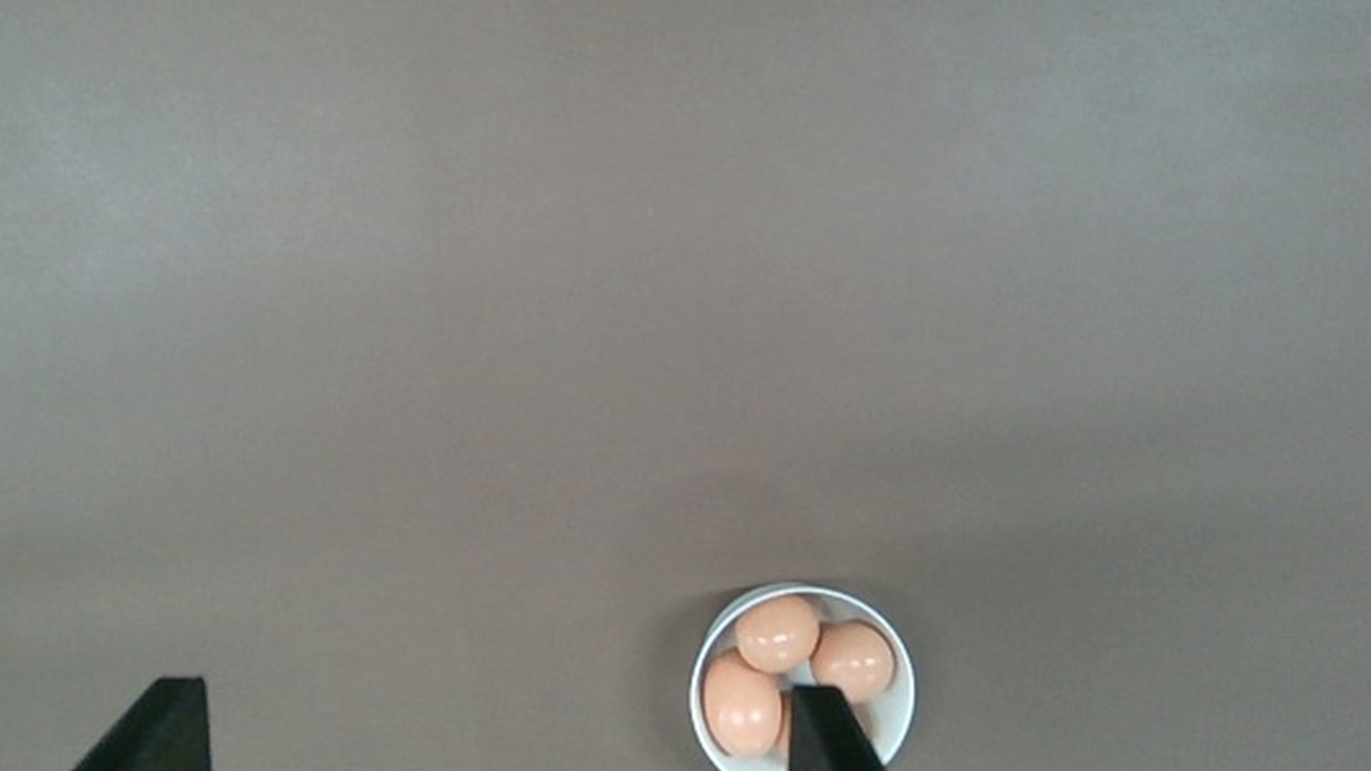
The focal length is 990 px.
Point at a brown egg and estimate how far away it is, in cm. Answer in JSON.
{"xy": [739, 698], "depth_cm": 52.2}
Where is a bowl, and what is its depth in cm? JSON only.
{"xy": [887, 713], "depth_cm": 52.8}
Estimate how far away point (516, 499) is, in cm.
55.8
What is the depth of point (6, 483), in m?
0.560
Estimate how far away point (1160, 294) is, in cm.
54.3
